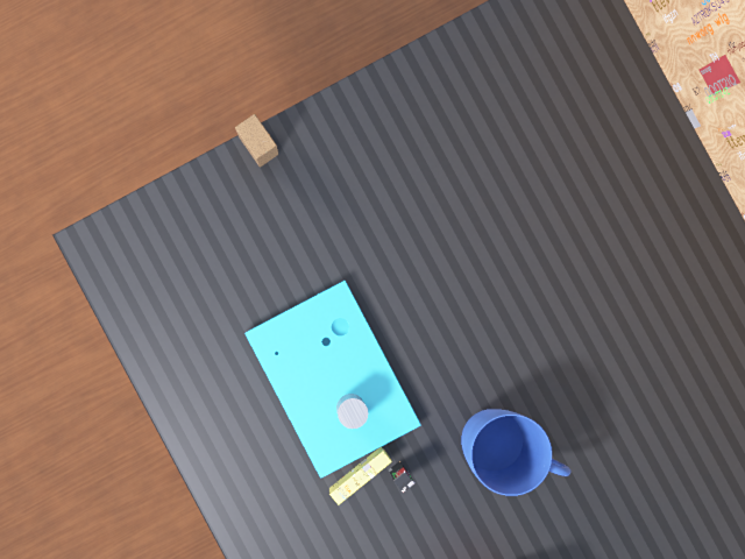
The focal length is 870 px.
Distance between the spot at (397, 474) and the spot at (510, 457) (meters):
0.15
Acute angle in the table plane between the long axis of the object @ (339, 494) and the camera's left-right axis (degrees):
39
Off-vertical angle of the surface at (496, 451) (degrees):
90
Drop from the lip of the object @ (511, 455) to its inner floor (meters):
0.10
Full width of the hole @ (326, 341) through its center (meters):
0.01
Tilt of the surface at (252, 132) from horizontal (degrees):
0
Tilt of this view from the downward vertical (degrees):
4
